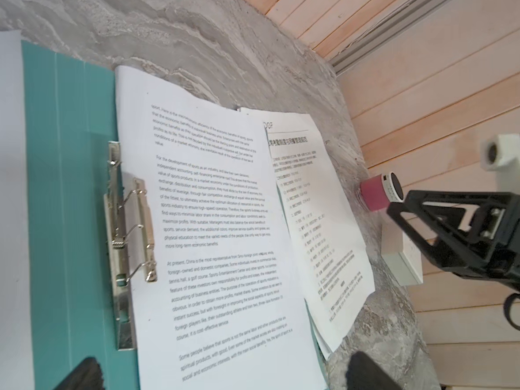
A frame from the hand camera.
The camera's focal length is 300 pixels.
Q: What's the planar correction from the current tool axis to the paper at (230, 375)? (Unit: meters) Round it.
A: right 0.01, down 0.14
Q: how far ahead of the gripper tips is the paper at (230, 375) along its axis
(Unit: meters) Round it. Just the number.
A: 0.09
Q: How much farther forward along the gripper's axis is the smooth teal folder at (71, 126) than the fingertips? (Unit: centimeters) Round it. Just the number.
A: 15
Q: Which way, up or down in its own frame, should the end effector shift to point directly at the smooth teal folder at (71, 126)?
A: up
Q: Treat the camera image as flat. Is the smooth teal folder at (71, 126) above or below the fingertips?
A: above
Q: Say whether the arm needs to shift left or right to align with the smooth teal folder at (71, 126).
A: left
